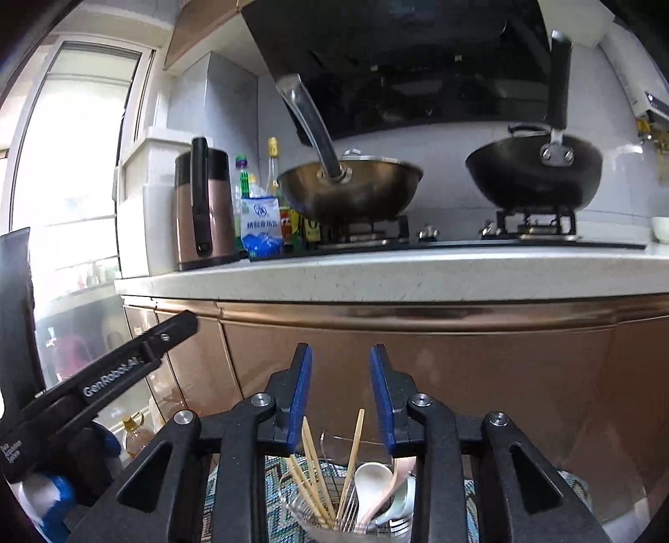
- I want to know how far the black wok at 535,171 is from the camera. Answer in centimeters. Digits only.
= 30.2
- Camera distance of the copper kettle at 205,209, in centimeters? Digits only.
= 41.9
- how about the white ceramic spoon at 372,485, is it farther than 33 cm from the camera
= nope
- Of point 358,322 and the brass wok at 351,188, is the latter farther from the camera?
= yep
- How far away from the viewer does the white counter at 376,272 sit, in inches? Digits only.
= 10.3
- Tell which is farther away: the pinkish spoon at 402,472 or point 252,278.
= point 252,278
